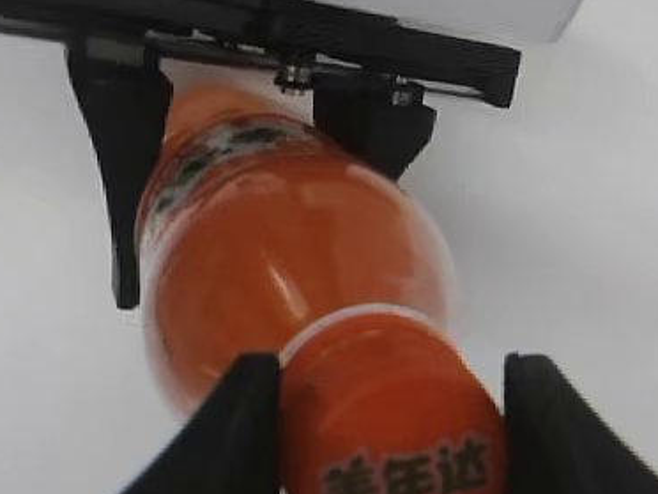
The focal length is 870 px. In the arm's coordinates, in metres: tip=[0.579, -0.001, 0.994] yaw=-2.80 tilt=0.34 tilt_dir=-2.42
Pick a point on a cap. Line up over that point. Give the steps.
Cap: pixel (391, 463)
Spot straight below the gripper: (395, 425)
Error right in the picture ≈ -0.004 m
Error up in the picture ≈ 0.003 m
Picture right, in the arm's axes = (cos(yaw), sin(yaw)) = (cos(-2.80), sin(-2.80)) = (-0.942, -0.335)
Picture up, in the arm's axes = (-sin(yaw), cos(yaw)) = (0.335, -0.942)
Move = error right × picture right + error up × picture up = -0.004 × (-0.942, -0.335) + 0.003 × (0.335, -0.942) = (0.005, -0.001) m
Goal = tip + move = (0.579, -0.001) + (0.005, -0.001) = (0.584, -0.002) m
Distance to move = √(0.005² + (-0.001)²) = 0.005 m
Lined up before the move (within 0.02 m)? 0.005 < 0.02, so yes
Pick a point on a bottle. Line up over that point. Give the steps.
Bottle: pixel (278, 243)
Spot straight below the gripper: (395, 425)
Error right in the picture ≈ -0.008 m
Error up in the picture ≈ 0.017 m
Picture right, in the arm's axes = (cos(yaw), sin(yaw)) = (cos(-2.80), sin(-2.80)) = (-0.942, -0.335)
Picture up, in the arm's axes = (-sin(yaw), cos(yaw)) = (0.335, -0.942)
Move = error right × picture right + error up × picture up = -0.008 × (-0.942, -0.335) + 0.017 × (0.335, -0.942) = (0.013, -0.013) m
Goal = tip + move = (0.579, -0.001) + (0.013, -0.013) = (0.592, -0.014) m
Distance to move = √(0.013² + (-0.013)²) = 0.018 m
Lined up before the move (within 0.02 m)? 0.018 < 0.02, so yes
